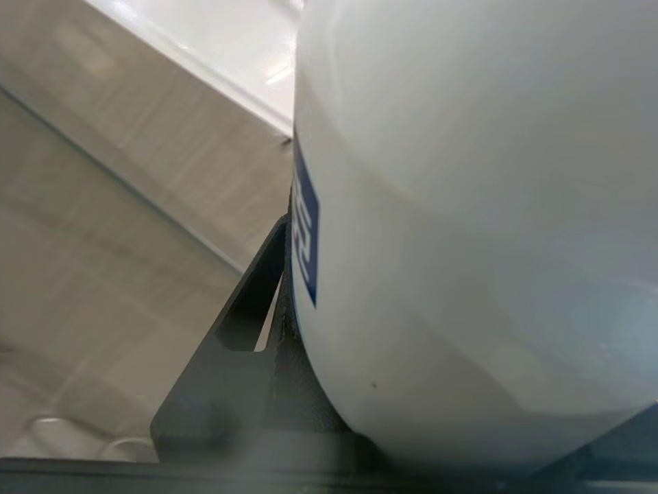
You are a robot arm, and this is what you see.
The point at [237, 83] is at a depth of 10.2 inches.
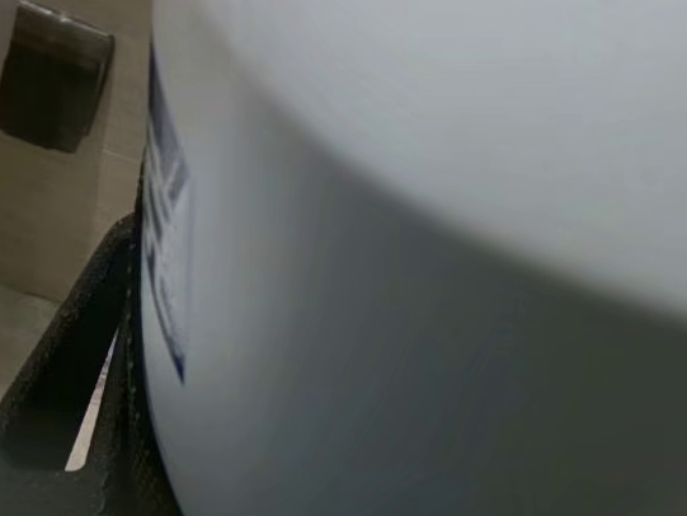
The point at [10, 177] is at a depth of 35.0 inches.
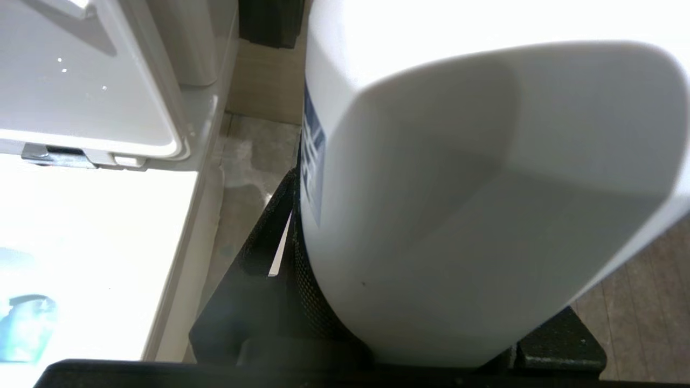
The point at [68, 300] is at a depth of 11.6 inches.
